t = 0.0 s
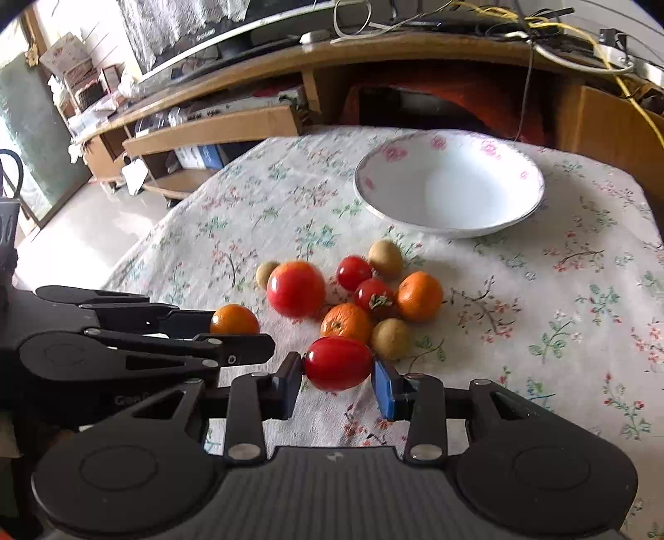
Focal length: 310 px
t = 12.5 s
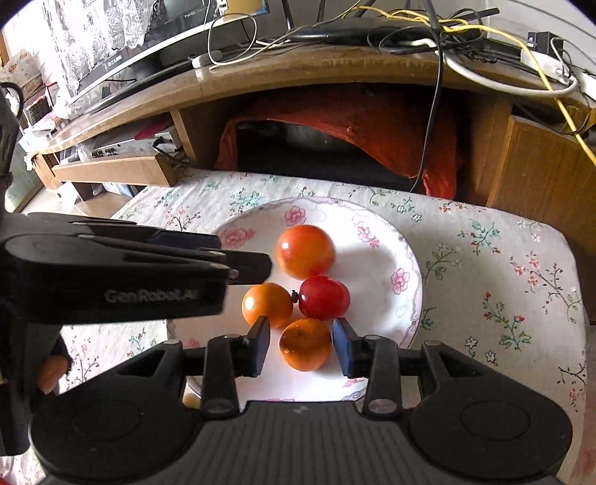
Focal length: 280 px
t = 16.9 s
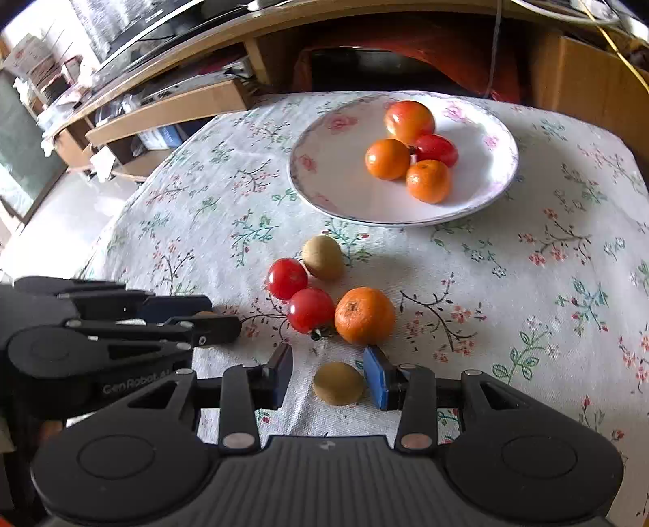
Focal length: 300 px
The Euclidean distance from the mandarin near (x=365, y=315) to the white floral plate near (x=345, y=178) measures 13.0 cm.
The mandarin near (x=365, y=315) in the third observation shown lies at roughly 15.2 cm from the camera.
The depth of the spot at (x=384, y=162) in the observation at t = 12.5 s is 31.1 cm.
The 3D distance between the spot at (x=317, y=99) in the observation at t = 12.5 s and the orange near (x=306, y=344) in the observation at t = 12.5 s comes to 33.4 cm.
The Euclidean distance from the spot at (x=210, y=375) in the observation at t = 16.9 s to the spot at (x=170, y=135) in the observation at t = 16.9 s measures 71.1 cm.
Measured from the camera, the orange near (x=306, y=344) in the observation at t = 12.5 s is 15.4 cm away.
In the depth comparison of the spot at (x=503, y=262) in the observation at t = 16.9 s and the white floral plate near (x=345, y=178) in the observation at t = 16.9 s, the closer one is the spot at (x=503, y=262) in the observation at t = 16.9 s.
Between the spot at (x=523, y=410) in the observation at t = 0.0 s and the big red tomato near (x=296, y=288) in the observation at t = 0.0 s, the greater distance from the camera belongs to the big red tomato near (x=296, y=288) in the observation at t = 0.0 s.
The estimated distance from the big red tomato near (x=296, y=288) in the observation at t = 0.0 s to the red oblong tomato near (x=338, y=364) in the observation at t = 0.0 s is 8.7 cm.
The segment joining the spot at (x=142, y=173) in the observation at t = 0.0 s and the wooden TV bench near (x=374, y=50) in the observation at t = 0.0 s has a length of 90.1 cm.
